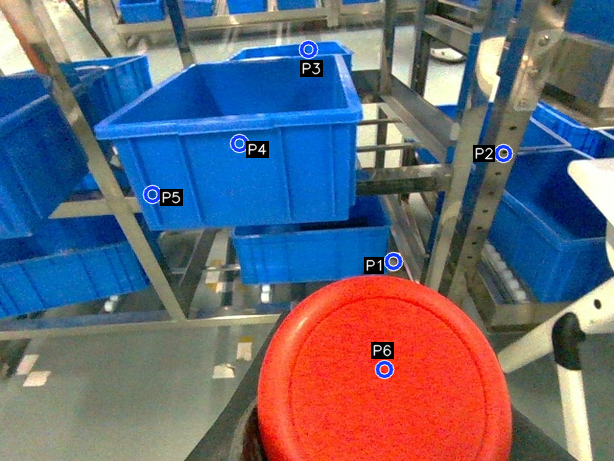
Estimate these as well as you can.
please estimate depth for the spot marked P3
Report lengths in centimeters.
127.9

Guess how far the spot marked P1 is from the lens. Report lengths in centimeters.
130.9

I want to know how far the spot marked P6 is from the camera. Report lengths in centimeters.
6.4

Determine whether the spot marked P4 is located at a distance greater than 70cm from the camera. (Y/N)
N

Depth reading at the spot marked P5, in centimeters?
56.2

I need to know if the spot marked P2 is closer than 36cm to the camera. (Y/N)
N

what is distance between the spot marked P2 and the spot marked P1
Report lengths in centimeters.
63.0

